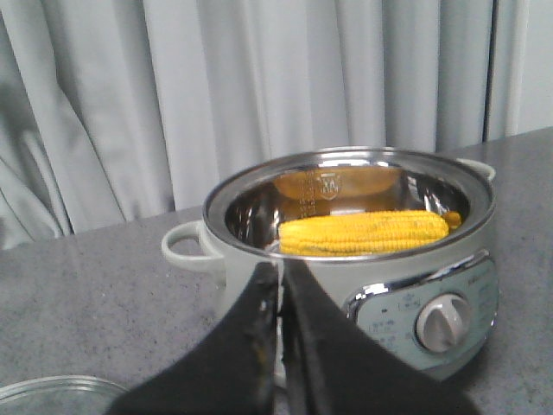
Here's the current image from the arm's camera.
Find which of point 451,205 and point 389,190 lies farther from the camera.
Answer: I think point 389,190.
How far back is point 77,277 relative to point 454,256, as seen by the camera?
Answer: Point 77,277 is farther by 28.6cm.
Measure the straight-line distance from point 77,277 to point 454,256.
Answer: Approximately 47.7cm.
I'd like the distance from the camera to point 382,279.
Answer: Its depth is about 26.6cm.
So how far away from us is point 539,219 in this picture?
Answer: About 57.4cm.
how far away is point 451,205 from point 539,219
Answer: Straight line: 27.1cm.
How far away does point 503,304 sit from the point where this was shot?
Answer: 42.2cm.
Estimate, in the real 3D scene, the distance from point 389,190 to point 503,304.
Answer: That's roughly 15.5cm.
